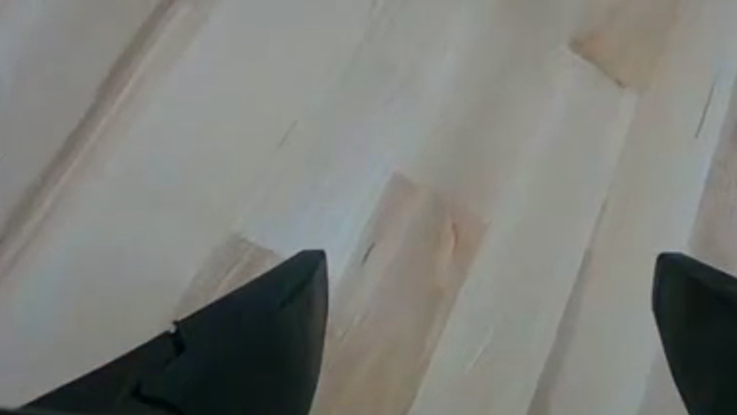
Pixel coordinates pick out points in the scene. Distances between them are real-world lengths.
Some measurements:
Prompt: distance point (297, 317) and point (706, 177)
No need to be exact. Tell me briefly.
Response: Just about 11 inches.

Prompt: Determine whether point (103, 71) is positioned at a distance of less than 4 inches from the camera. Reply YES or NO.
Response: NO

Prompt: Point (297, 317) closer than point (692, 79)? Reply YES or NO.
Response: YES

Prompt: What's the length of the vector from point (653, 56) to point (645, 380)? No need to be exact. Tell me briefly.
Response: That's roughly 6 inches.

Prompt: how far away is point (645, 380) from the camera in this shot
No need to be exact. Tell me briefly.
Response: 11 inches or so.

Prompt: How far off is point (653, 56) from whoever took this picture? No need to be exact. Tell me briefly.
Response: Depth: 12 inches.

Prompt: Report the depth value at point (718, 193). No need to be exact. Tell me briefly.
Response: 11 inches or so.

